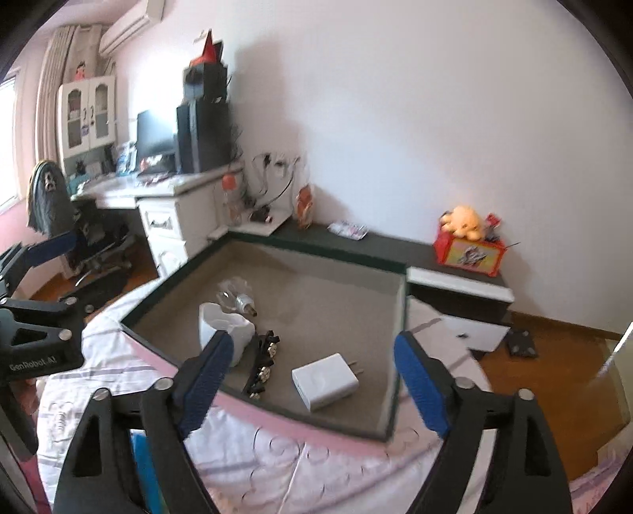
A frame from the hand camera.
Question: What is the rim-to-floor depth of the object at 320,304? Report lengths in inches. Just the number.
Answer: 2.0

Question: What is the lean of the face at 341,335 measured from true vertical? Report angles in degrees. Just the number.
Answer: 88

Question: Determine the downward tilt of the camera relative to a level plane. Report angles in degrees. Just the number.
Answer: 32

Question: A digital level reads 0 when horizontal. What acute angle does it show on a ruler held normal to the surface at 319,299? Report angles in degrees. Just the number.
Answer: 90

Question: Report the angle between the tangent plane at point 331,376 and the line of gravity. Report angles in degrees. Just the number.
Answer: 89

